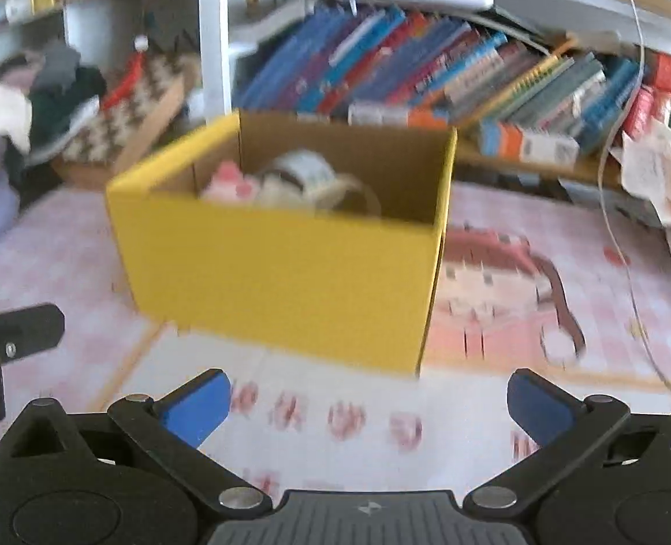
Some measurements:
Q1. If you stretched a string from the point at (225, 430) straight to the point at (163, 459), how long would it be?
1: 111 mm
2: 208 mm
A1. 2

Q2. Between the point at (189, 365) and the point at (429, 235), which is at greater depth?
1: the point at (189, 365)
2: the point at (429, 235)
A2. 1

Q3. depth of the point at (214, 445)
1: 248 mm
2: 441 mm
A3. 1

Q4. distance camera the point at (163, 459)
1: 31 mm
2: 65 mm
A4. 2

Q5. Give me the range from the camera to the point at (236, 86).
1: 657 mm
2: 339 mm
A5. 1

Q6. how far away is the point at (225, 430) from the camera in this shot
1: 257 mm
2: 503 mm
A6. 1

